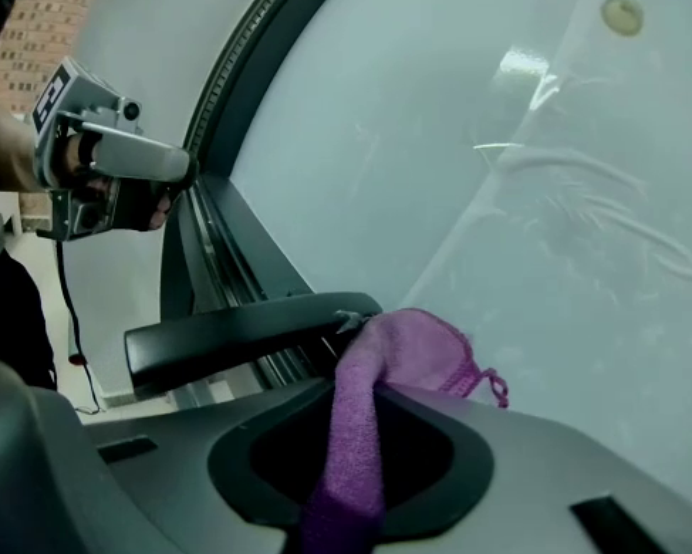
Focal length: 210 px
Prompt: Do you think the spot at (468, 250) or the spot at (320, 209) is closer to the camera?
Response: The spot at (468, 250)

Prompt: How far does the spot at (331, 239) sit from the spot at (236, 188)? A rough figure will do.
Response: Approx. 0.28 metres

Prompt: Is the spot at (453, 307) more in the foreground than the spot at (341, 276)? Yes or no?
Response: Yes

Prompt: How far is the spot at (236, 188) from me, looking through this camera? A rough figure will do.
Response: Approx. 0.37 metres

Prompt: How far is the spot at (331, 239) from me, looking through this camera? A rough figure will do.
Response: Approx. 0.21 metres

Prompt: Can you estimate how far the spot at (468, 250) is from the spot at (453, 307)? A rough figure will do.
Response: Approx. 0.04 metres

